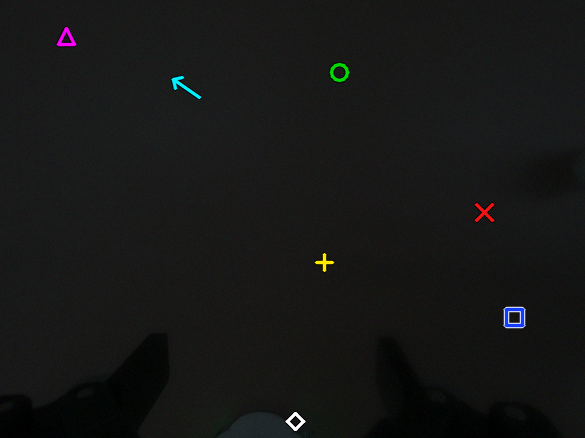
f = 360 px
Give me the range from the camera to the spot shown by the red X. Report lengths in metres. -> 0.648 m
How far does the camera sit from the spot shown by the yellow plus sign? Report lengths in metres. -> 0.665 m
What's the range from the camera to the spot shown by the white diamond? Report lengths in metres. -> 0.725 m
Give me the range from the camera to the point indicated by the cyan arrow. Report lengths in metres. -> 0.611 m
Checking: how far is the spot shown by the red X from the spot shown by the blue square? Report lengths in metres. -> 0.222 m
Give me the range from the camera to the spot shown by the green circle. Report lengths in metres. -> 0.608 m
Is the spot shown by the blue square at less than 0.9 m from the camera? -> yep
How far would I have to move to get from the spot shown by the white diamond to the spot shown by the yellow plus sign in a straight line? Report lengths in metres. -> 0.346 m
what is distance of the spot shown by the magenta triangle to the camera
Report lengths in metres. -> 0.598 m
